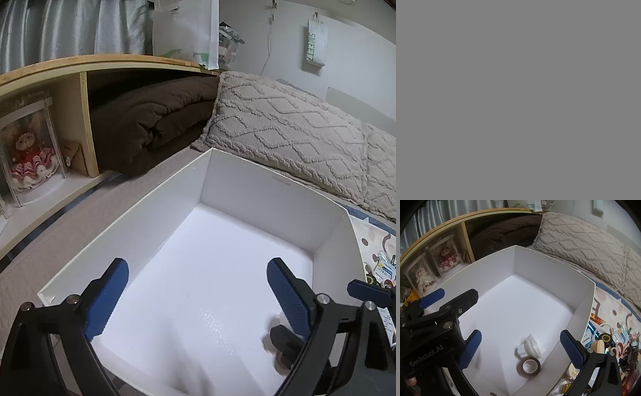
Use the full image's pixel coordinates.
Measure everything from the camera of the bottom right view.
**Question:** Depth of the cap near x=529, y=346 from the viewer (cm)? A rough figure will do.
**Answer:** 17 centimeters

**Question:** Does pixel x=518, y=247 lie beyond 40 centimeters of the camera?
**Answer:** nope

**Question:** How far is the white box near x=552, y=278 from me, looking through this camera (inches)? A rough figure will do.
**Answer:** 10 inches

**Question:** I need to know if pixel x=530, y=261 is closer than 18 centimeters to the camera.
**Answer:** nope

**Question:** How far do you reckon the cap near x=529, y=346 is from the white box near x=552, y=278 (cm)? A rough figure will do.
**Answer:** 19 centimeters

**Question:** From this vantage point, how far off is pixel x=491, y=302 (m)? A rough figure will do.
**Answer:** 0.26 meters

